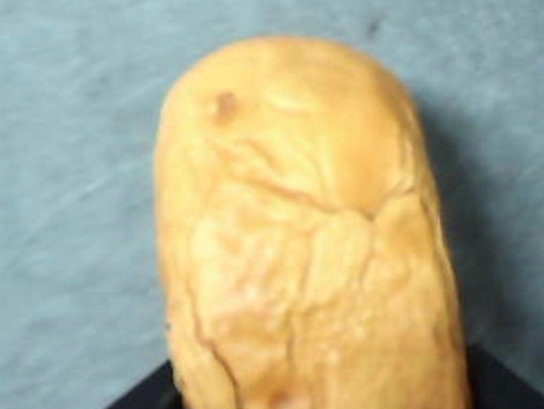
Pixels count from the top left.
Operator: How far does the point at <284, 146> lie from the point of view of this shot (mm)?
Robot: around 99 millimeters
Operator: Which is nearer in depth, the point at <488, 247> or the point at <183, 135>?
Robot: the point at <183, 135>
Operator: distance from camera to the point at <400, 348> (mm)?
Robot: around 95 millimeters
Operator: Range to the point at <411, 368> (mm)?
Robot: around 95 millimeters
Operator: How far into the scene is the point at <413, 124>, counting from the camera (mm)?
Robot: around 108 millimeters
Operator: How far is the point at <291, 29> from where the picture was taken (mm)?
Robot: around 155 millimeters
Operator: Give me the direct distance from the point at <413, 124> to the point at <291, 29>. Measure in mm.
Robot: around 56 millimeters
